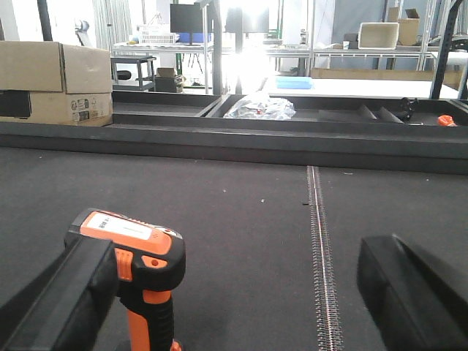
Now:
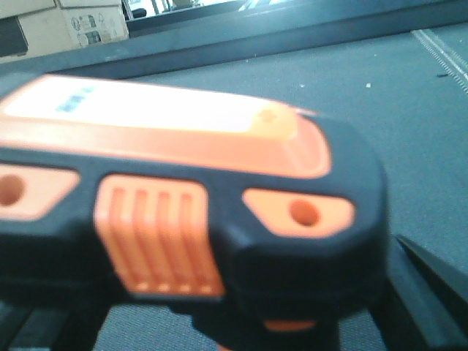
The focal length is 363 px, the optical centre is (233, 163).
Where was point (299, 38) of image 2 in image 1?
[234, 153]
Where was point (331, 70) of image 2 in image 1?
[246, 183]
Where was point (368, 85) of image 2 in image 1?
[262, 200]
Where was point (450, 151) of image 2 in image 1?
[283, 253]
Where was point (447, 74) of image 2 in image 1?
[308, 203]
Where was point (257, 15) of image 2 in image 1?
[208, 133]
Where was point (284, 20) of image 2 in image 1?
[225, 140]
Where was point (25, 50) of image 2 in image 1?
[28, 115]
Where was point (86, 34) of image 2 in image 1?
[79, 113]
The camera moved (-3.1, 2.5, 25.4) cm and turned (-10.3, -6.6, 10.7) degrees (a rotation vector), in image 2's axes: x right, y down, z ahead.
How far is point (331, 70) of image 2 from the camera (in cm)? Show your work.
Match in image 1: (246, 183)
Lens distortion: small
With the camera's turn undone = (246, 183) rotated by (10.3, 6.6, -10.7) degrees = (286, 111)
Disparity in x = 286 - 331 = -45 px
Pixels from centre = 286 - 233 = 53 px
Depth = (focal length * move right - pixels from centre * move ahead) / disparity = (363 * (-3.1) - 53 * 25.4) / (-45) = (-1125.3 - 1346.2) / (-45) = -2471.5 / (-45) = 54.9 cm
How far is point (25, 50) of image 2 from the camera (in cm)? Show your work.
Match in image 1: (28, 115)
Lens distortion: small
With the camera's turn undone = (28, 115) rotated by (10.3, 6.6, -10.7) degrees = (64, 86)
Disparity in x = 64 - 25 = 39 px
Pixels from centre = 64 - 233 = -169 px
Depth = (focal length * move right - pixels from centre * move ahead) / disparity = (363 * (-3.1) - (-169) * 25.4) / 39 = (-1125.3 - (-4292.6)) / 39 = 3167.3 / 39 = 81.2 cm
